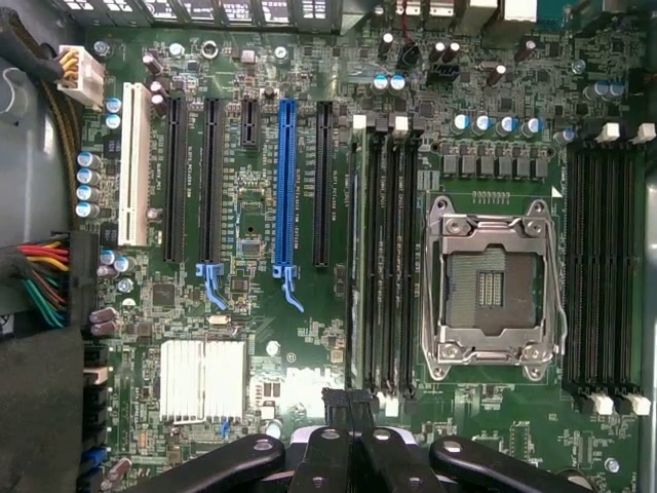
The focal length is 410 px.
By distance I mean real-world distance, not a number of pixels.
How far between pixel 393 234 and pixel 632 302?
0.479ft

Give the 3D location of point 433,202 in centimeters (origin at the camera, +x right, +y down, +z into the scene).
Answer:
(6.1, -2.8, 23.2)

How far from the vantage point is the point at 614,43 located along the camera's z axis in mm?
237

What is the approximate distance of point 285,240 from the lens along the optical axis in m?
0.223

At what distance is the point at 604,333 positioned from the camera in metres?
0.231

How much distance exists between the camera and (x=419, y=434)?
231 millimetres

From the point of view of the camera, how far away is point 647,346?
0.760 ft

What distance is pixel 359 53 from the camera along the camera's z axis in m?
0.233

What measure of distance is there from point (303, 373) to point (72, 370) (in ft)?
0.381

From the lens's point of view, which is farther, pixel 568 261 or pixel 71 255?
pixel 568 261

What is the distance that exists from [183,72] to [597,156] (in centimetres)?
24.4

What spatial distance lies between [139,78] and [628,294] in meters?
0.309

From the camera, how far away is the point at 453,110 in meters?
0.234

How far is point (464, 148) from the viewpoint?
9.18 inches

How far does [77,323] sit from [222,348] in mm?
75

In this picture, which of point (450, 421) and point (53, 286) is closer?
point (53, 286)

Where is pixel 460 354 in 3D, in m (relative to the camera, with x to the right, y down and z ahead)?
(0.075, 0.059, 0.228)

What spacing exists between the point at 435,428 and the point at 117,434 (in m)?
0.181

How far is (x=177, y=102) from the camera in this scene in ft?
0.721

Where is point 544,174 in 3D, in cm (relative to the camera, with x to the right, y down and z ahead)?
(12.4, -4.4, 23.0)

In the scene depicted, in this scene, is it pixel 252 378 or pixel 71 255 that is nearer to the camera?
pixel 71 255
